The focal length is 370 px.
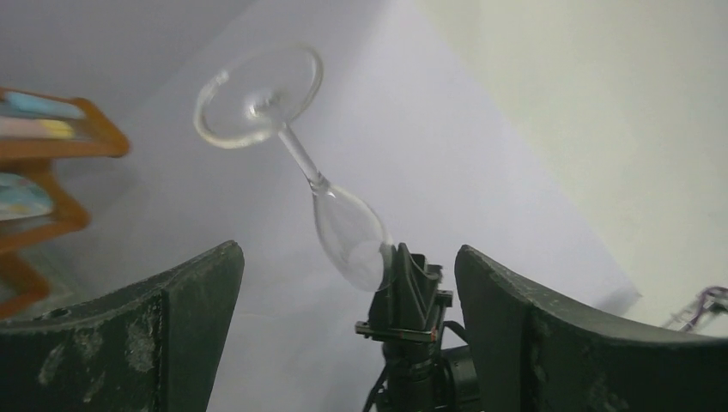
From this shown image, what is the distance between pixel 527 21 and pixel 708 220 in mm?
615

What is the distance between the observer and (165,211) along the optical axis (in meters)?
0.749

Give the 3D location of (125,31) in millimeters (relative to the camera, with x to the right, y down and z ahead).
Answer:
(-384, -287, 593)

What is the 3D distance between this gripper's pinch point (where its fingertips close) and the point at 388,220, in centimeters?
61.0

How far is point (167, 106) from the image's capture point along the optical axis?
747mm

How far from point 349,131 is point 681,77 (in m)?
0.770

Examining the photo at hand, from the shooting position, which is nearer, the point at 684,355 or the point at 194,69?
the point at 684,355

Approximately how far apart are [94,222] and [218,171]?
0.279m

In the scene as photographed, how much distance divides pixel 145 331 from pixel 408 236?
0.694m

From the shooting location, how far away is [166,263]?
750 millimetres

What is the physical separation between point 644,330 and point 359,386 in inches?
29.87

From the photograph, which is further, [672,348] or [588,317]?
[588,317]

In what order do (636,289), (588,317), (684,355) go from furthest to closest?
(636,289) → (588,317) → (684,355)

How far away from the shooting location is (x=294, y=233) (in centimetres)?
74.6

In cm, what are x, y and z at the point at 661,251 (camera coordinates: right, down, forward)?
(68.1, 9.7, 83.6)

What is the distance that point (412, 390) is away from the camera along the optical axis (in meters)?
0.385

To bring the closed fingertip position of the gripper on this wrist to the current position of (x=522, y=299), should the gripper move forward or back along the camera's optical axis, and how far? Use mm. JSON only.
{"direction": "back", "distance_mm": 59}

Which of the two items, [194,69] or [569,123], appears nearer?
[194,69]

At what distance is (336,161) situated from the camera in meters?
0.750

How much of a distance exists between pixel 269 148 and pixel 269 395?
0.500m

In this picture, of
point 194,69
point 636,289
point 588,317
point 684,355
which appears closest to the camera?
point 684,355

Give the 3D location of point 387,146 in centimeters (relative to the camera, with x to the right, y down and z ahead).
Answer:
(5.0, -12.6, 75.4)

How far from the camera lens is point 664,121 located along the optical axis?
2.735 ft

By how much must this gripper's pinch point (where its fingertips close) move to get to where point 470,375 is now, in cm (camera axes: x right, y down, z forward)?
(12.2, 16.3, 24.9)

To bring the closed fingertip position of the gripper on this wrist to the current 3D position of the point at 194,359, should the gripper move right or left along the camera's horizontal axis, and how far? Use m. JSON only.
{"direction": "left", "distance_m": 0.043}

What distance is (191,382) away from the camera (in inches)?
4.14

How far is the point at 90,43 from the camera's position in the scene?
0.570m
